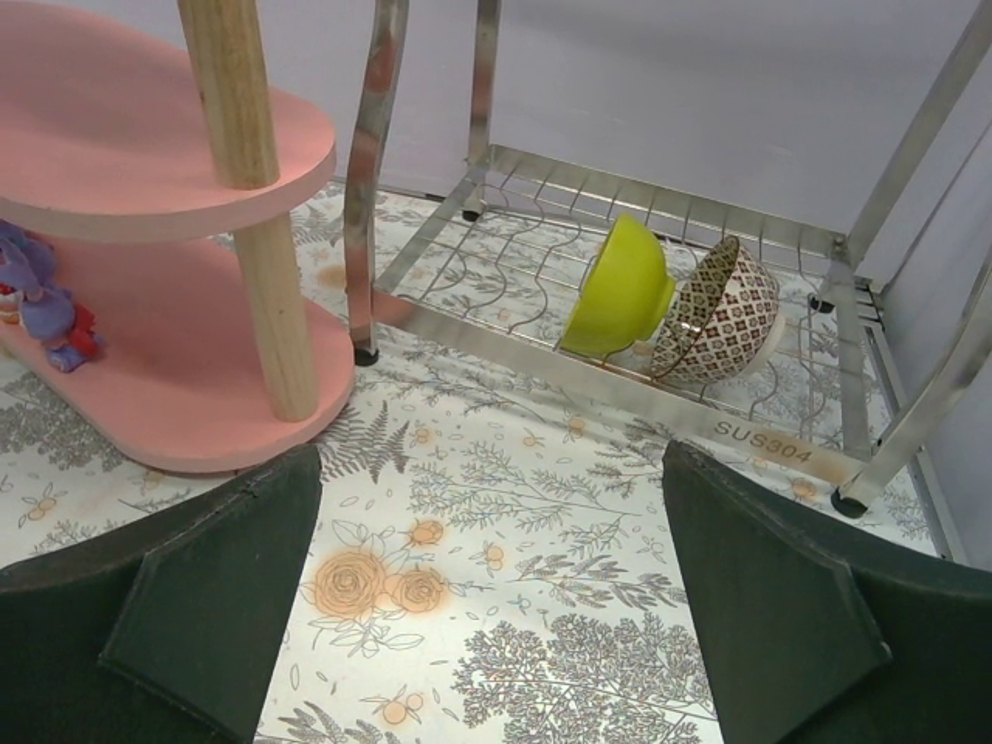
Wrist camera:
In order to align with the wooden post, should the arm translate left or right? Format: JSON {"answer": "left"}
Where does the top tier sit, left or right, with respect to the gripper? Format: JSON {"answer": "left"}
How much further along its pointing direction must the tool tip go to reach the level of the wooden post (centimeters)? Format: JSON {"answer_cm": 18.1}
